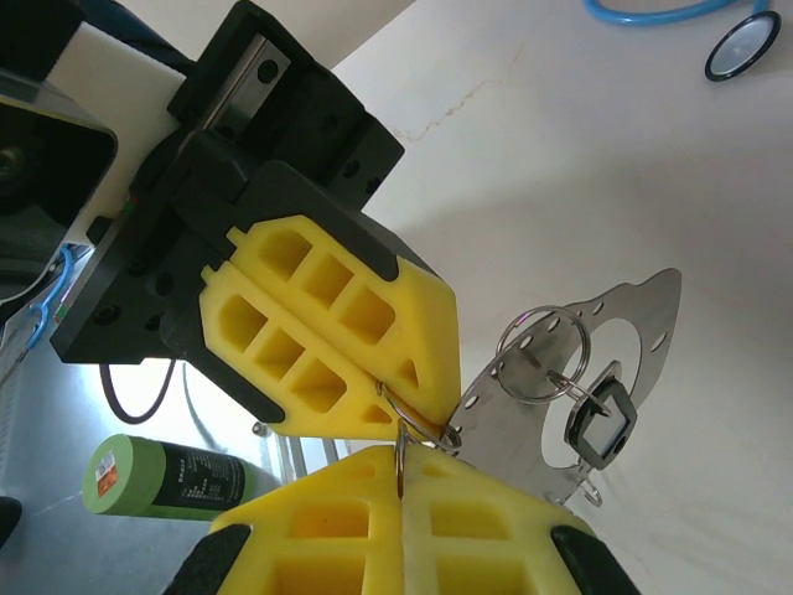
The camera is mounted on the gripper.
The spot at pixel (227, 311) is twenty-three centimetres above the work surface.
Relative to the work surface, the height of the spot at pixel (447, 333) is twenty centimetres.
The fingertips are twenty-one centimetres off the work surface.
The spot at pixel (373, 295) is twenty-two centimetres above the work surface.
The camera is thirty centimetres above the work surface.
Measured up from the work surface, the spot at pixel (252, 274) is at twenty-three centimetres.
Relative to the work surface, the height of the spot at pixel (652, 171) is zero centimetres.
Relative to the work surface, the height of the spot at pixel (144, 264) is twenty-four centimetres.
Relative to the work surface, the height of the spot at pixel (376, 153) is twenty centimetres.
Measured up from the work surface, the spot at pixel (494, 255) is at zero centimetres.
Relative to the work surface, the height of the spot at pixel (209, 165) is twenty-four centimetres.
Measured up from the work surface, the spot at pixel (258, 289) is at twenty-three centimetres.
